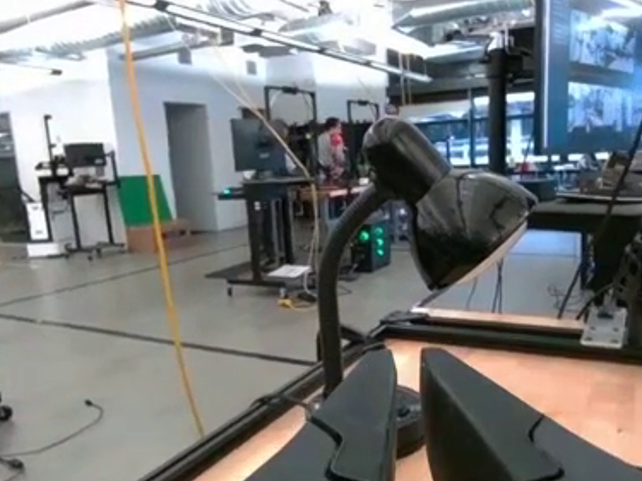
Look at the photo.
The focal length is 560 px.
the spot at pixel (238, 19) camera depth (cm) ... 549
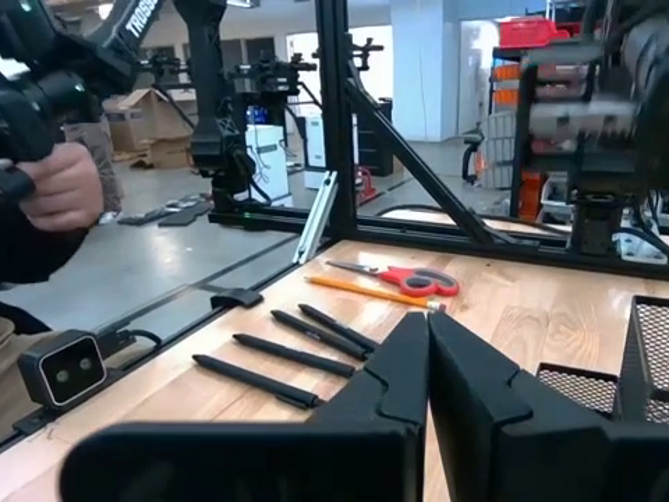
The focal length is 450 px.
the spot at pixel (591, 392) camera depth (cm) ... 30
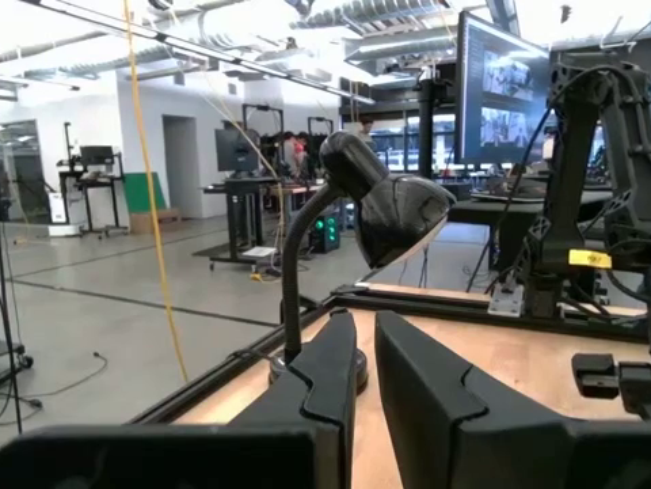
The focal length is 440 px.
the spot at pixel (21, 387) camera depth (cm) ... 224
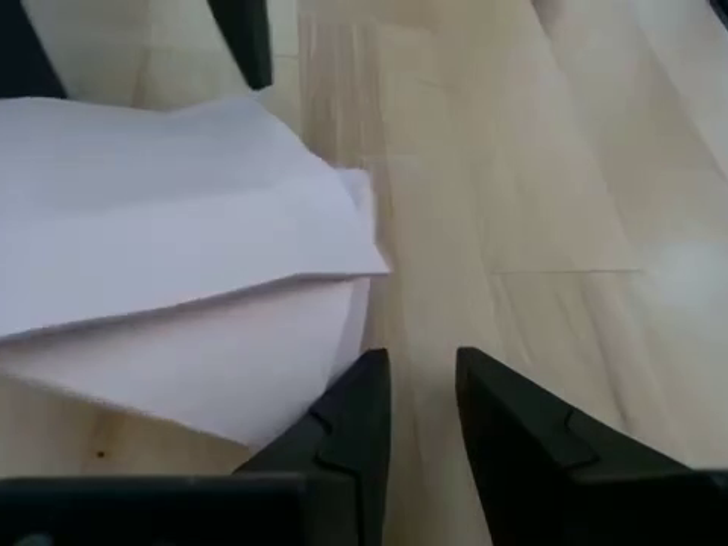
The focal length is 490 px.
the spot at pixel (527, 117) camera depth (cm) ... 15
